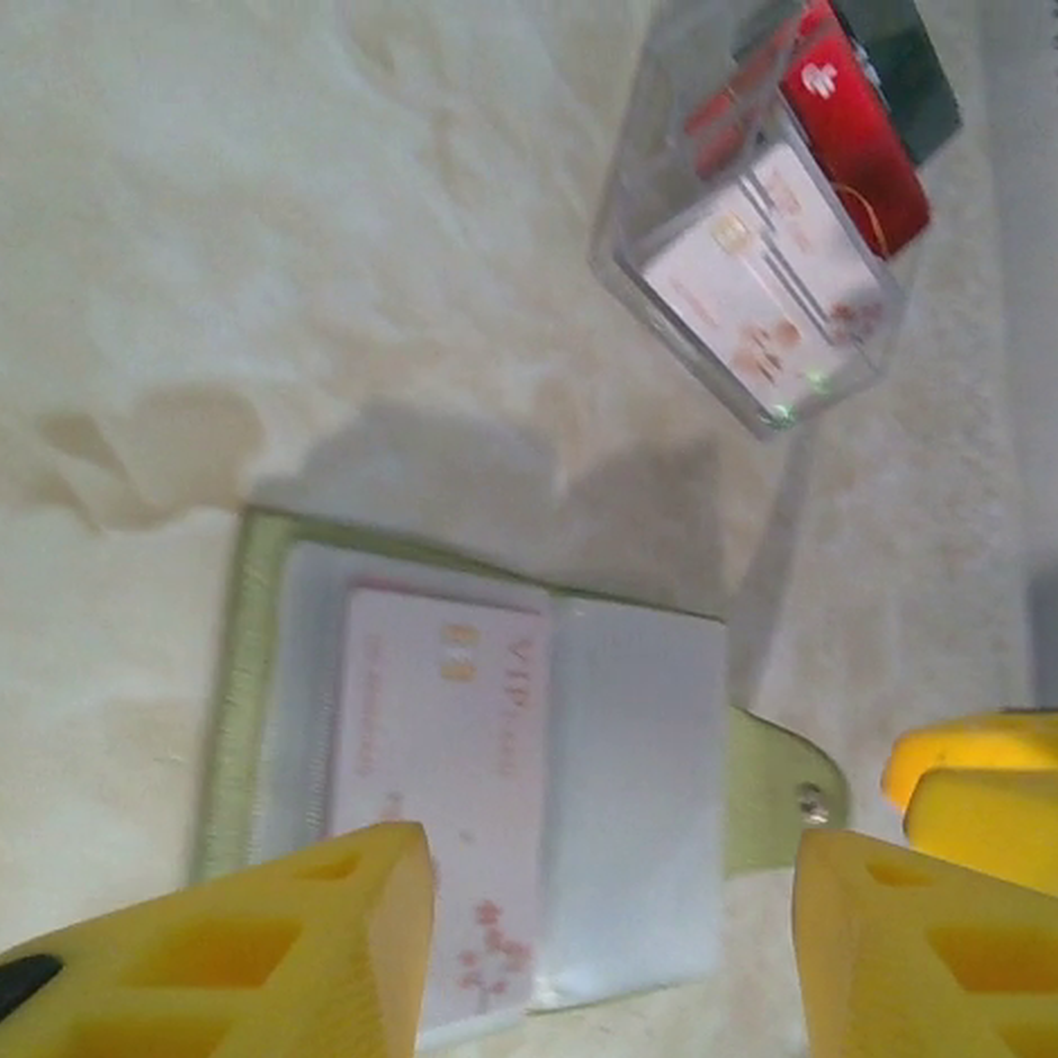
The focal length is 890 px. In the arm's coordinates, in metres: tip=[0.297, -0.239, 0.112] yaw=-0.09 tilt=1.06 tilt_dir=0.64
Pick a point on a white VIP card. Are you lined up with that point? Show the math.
White VIP card: pixel (437, 748)
Where the gripper would land if it went straight down: (159, 798)
Gap right in the picture ≈ 0.053 m
Gap up in the picture ≈ 0.007 m
Picture right, in the arm's axes = (cos(yaw), sin(yaw)) = (cos(-0.09), sin(-0.09)) = (0.996, -0.090)
Picture up, in the arm's axes = (-sin(yaw), cos(yaw)) = (0.090, 0.996)
Move = gap right · picture right + gap up · picture up = 0.053 · (0.996, -0.090) + 0.007 · (0.090, 0.996) = (0.053, 0.002) m
Goal = tip + move = (0.297, -0.239) + (0.053, 0.002) = (0.350, -0.237) m
Length of the move = √(0.053² + 0.002²) = 0.053 m
Lined up (within 0.02 m)? 0.053 ≥ 0.02, so no
